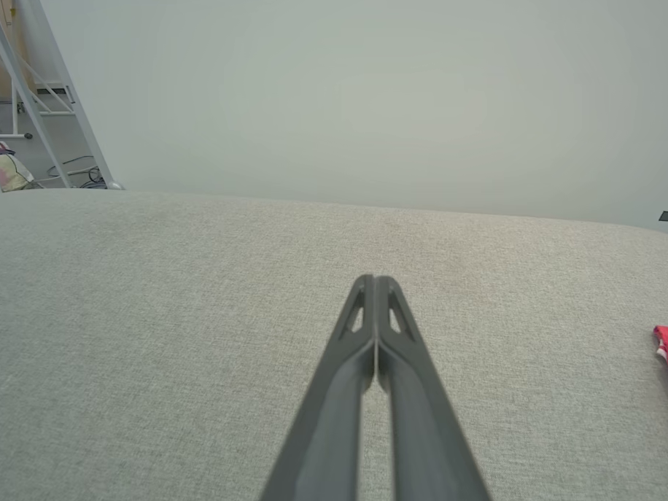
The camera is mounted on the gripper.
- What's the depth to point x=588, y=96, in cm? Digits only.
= 51.2
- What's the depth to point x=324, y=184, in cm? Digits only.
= 72.6
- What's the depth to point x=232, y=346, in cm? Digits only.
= 28.7
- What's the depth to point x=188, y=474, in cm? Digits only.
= 21.7
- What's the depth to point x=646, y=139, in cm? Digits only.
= 52.4
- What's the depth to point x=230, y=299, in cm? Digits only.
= 32.8
